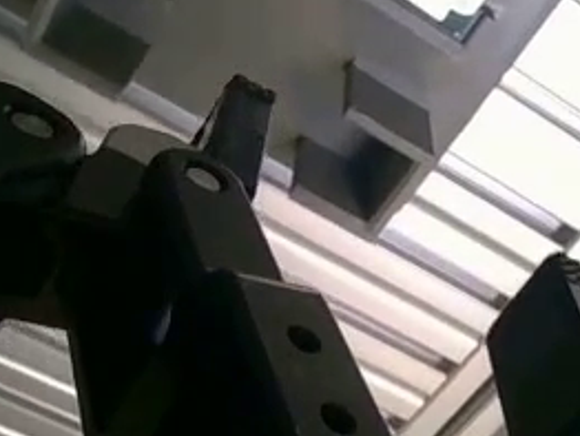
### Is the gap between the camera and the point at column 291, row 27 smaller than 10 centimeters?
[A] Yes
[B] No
[B] No

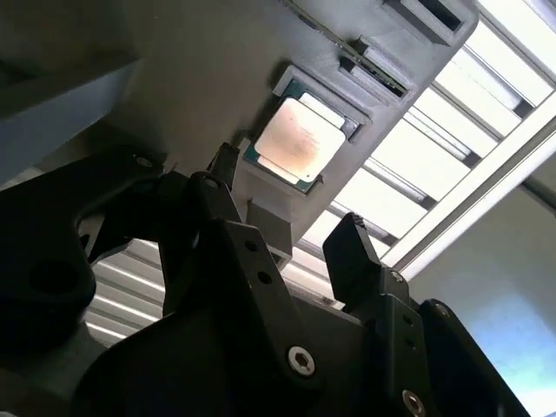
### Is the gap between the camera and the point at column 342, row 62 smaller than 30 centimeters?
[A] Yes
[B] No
[A] Yes

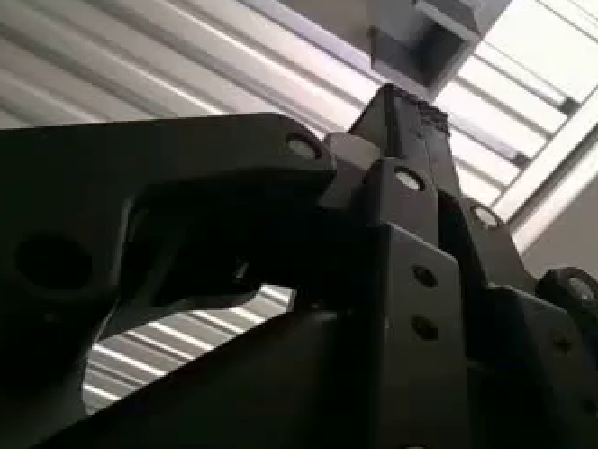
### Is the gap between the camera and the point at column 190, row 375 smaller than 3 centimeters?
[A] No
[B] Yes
[A] No

